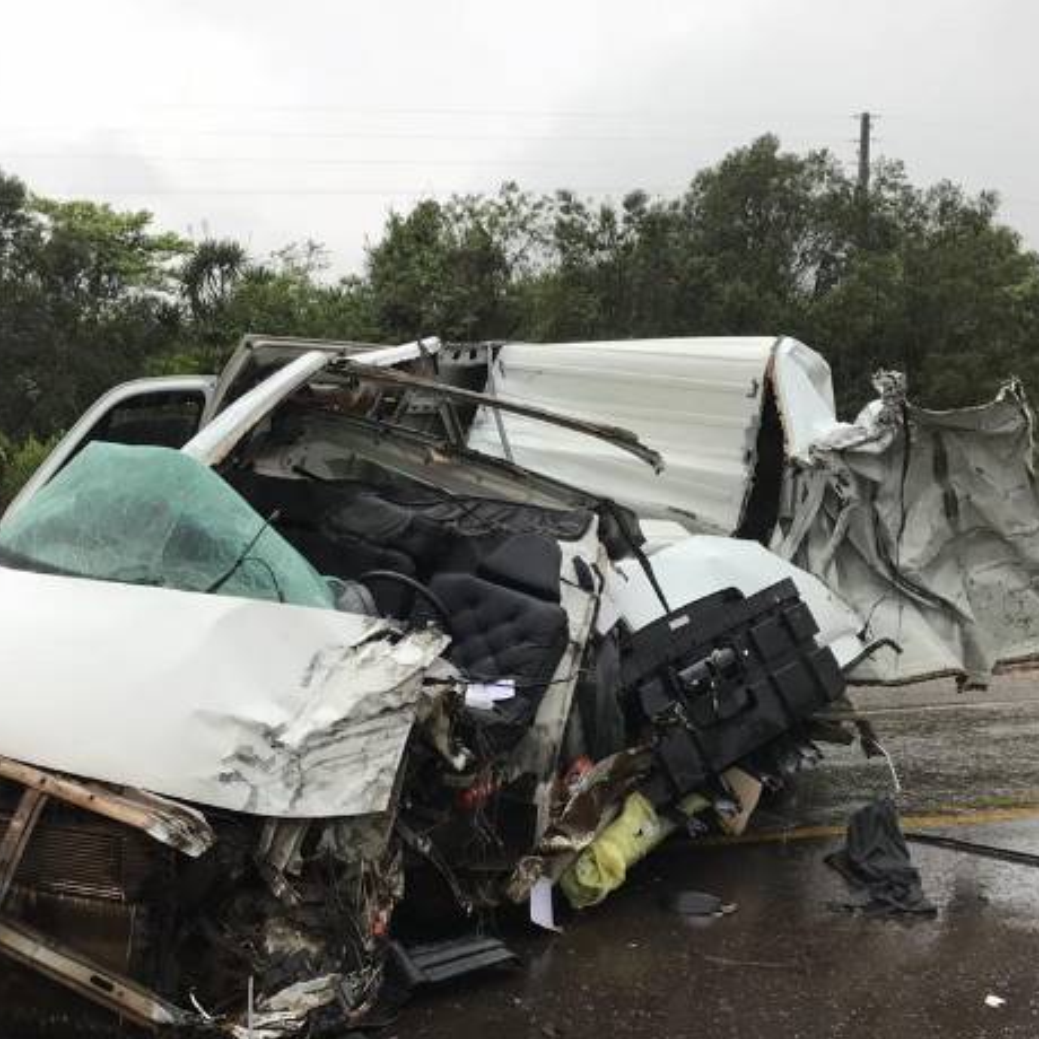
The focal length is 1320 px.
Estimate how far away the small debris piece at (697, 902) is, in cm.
513.7
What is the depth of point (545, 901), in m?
4.777
